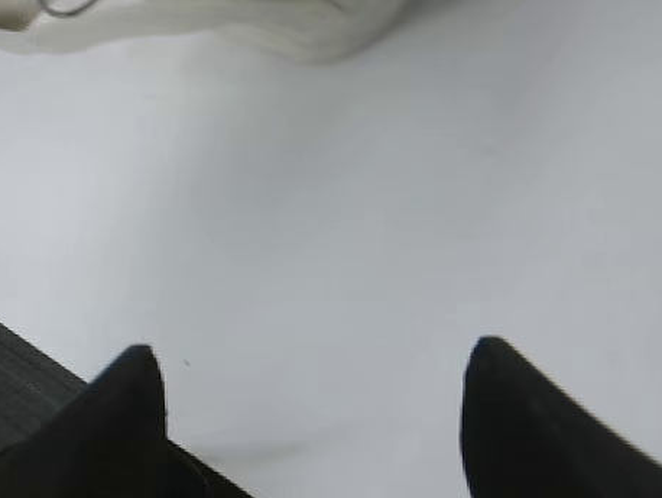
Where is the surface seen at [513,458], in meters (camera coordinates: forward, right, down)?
(0.095, 0.024, 0.028)

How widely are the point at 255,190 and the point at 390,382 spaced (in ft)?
0.31

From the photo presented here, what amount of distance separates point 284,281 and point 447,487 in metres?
0.10

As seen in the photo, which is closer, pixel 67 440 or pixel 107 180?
pixel 67 440

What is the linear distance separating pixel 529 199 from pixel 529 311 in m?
0.04

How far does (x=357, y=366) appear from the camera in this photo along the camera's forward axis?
0.28 m

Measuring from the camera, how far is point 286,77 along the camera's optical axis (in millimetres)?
288

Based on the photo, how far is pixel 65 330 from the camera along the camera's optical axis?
0.32m

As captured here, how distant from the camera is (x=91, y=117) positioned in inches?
12.55

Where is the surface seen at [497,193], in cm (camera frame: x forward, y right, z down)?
(26.1, 6.1, -2.0)

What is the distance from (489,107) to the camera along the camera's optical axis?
0.26 metres

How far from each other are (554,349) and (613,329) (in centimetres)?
2.1

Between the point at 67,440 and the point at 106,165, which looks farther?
the point at 106,165

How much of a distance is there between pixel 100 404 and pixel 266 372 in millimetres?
196

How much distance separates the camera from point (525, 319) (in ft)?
0.85

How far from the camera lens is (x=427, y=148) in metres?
0.27

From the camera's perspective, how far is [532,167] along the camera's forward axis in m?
0.26

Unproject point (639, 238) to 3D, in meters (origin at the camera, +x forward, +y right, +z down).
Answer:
(0.247, 0.106, -0.004)

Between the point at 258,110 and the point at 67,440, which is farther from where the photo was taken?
the point at 258,110

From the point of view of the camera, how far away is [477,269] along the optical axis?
264mm

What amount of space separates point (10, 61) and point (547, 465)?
33.3cm
